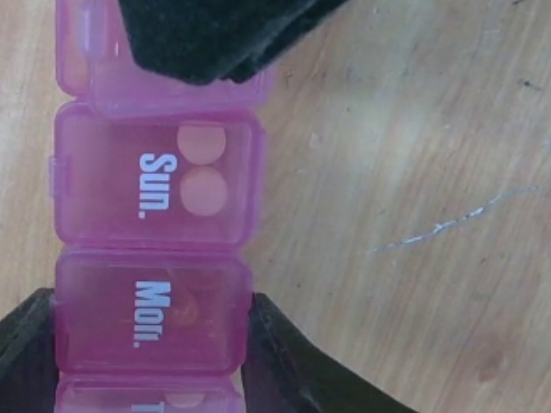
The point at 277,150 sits 149 millimeters from the camera.
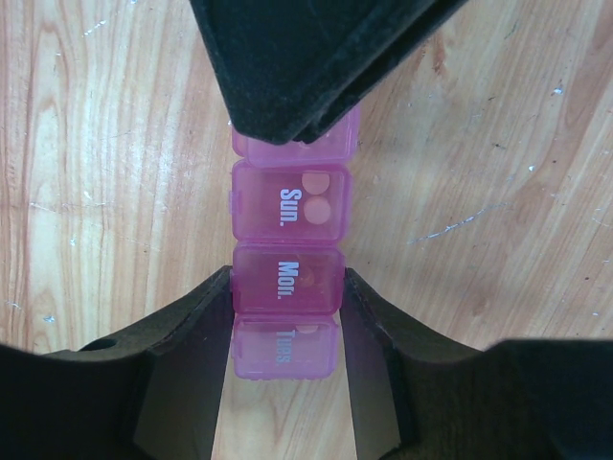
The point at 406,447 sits 64 millimeters from the camera.
